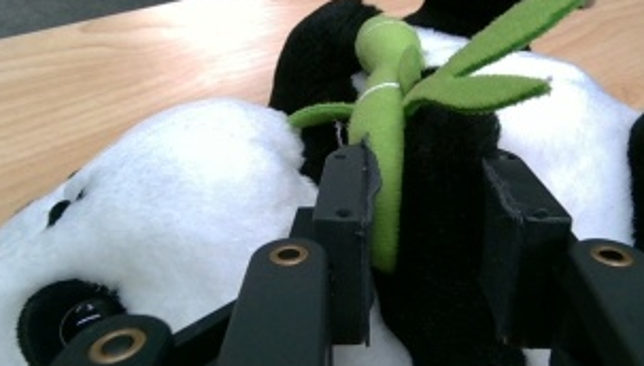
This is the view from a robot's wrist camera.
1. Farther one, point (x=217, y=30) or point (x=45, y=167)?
point (x=217, y=30)
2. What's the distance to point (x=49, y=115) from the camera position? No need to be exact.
~10 inches
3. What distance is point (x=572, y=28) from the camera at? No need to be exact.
~13 inches
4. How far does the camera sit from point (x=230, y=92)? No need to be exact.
~10 inches
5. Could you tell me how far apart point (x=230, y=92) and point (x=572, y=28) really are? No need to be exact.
~10 inches
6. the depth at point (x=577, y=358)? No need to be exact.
~3 inches
